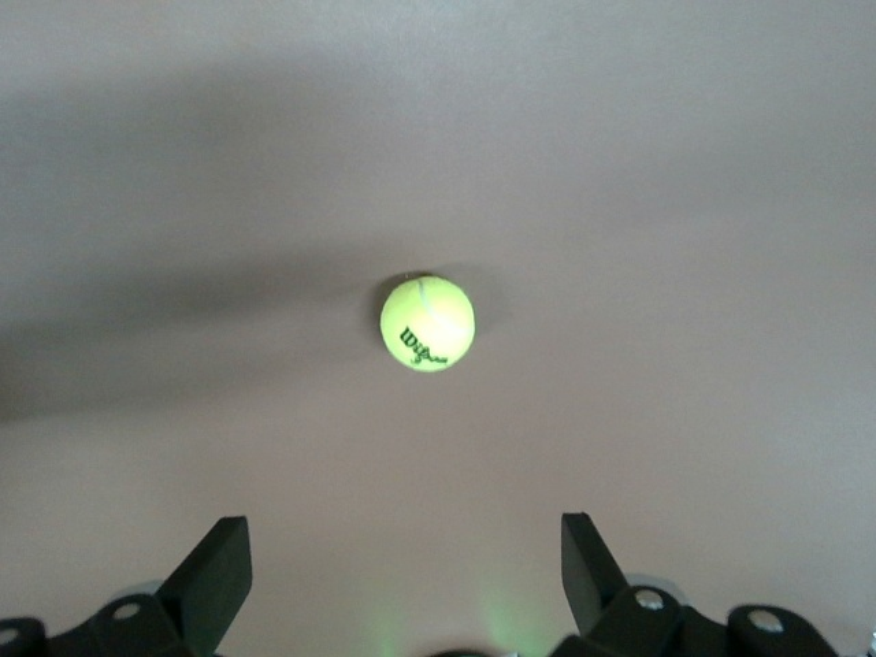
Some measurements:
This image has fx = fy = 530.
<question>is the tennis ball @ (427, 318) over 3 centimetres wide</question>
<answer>Yes</answer>
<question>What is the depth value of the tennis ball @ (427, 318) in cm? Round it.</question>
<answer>Roughly 36 centimetres</answer>
